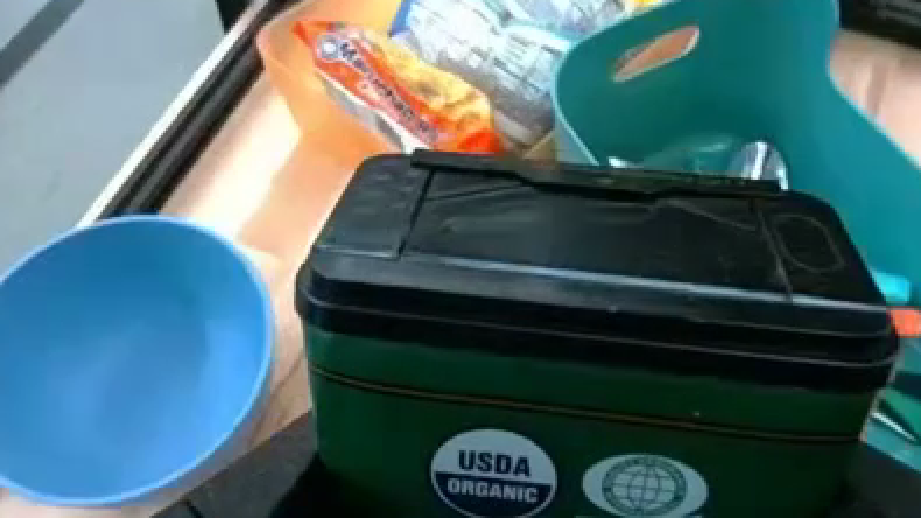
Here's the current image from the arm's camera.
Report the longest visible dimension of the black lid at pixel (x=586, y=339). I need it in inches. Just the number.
2.1
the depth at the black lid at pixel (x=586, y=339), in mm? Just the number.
67
